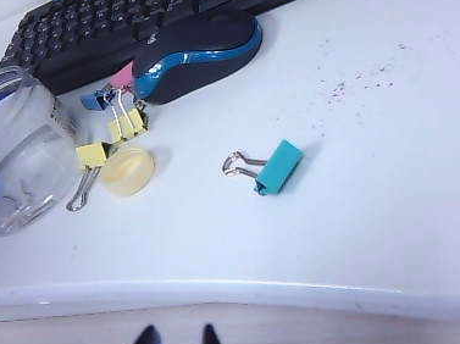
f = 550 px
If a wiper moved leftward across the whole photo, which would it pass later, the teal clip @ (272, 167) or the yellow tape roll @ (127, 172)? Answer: the yellow tape roll
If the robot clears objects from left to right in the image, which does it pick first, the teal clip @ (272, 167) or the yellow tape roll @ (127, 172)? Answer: the yellow tape roll
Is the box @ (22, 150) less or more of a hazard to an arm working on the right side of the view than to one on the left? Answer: less
